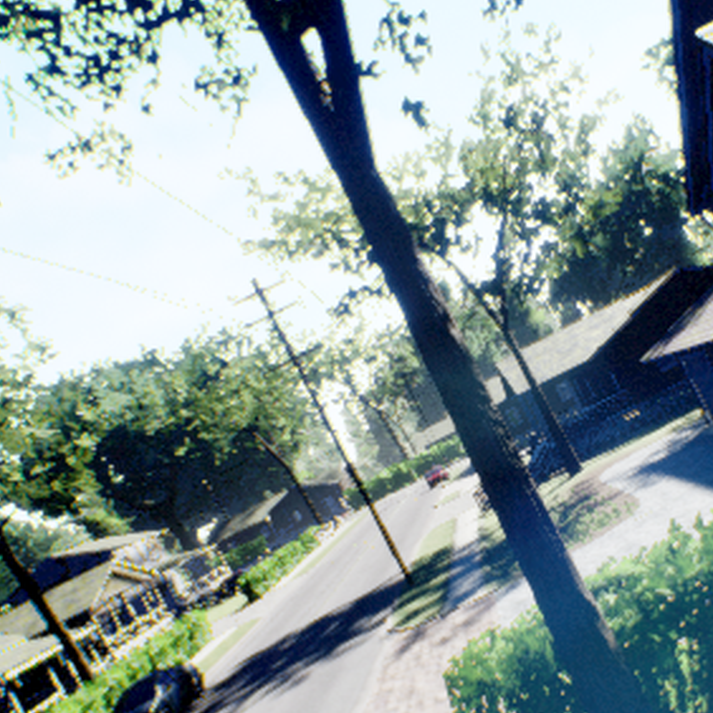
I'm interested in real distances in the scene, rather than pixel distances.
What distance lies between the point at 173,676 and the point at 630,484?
16778 mm

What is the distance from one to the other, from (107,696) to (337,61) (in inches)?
1210

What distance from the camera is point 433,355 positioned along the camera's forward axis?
832 cm

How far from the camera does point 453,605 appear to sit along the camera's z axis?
21763mm

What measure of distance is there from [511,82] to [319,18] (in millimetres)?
30528

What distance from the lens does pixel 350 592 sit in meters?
35.5

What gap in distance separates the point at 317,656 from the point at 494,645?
18.1m

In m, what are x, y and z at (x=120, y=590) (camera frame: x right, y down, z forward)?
(-15.90, 16.86, 60.50)

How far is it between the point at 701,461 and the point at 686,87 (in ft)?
37.3

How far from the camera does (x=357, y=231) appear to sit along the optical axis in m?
37.3

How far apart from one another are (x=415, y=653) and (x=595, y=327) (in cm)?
3071

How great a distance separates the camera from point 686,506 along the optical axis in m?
19.3

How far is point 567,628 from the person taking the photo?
7.68 m

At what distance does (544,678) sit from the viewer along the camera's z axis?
7980 millimetres

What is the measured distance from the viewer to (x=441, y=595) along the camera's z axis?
78.9 ft

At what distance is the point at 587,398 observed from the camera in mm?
57471

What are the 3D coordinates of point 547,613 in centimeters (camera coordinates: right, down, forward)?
(195, 263, 781)

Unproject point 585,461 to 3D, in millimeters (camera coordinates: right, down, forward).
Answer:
(11158, 5117, 37492)
